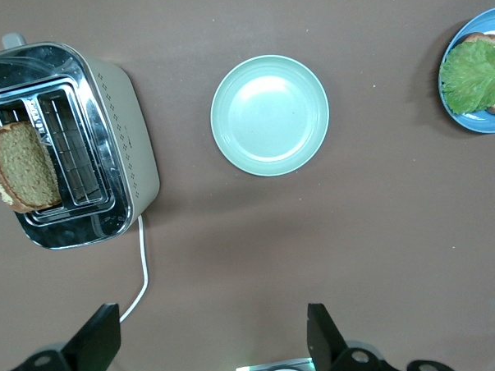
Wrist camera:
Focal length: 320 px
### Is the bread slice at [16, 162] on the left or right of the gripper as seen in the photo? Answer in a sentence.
To bring the tool in line with the bread slice at [16, 162], nudge it left.

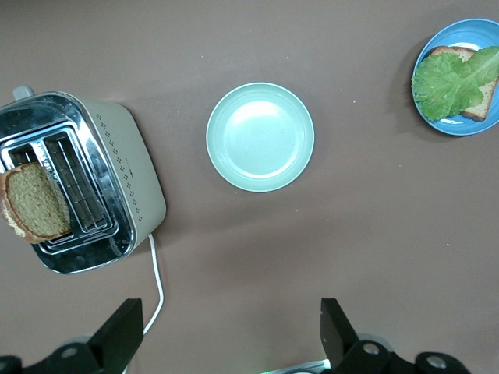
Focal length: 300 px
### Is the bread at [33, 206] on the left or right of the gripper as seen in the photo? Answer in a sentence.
To bring the tool in line with the bread at [33, 206], nudge it left.

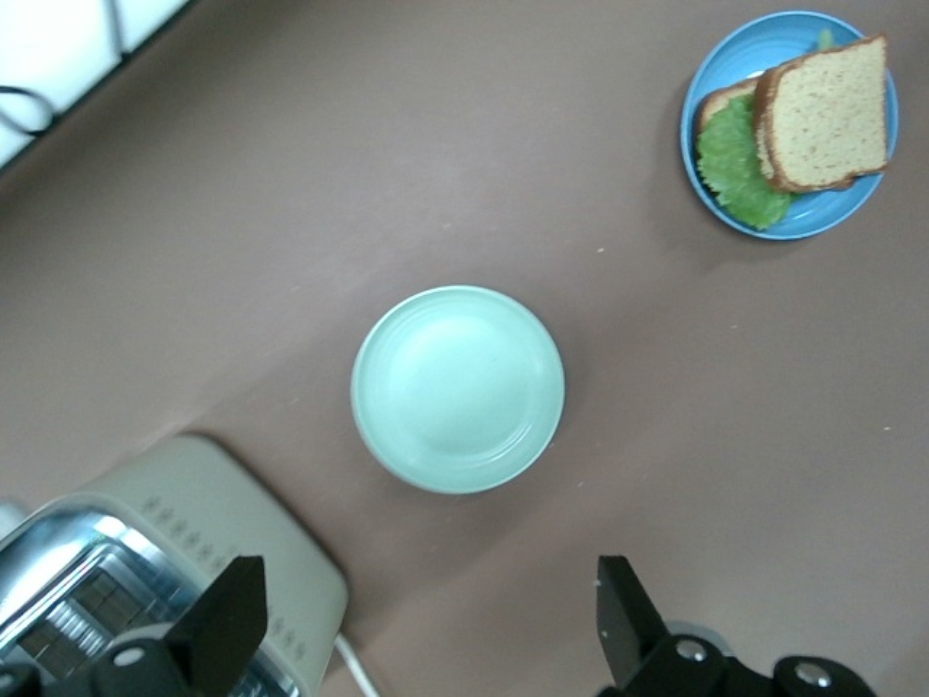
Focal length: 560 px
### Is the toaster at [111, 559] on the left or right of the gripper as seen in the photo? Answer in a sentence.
To bring the tool in line with the toaster at [111, 559], nudge it left.

